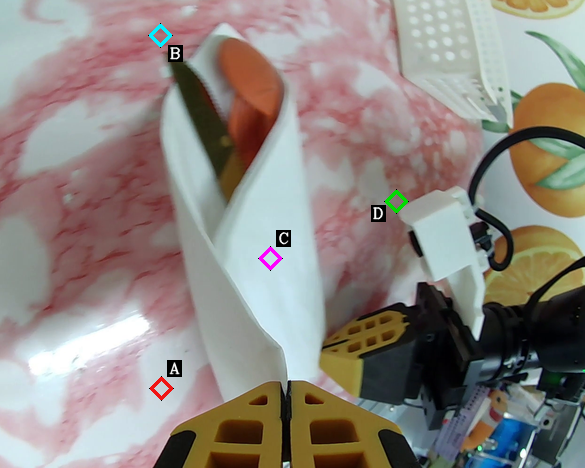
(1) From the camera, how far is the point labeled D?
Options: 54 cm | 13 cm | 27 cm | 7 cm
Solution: 27 cm
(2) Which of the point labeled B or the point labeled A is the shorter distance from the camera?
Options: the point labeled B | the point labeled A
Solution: the point labeled B
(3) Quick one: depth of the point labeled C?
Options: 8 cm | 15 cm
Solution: 15 cm
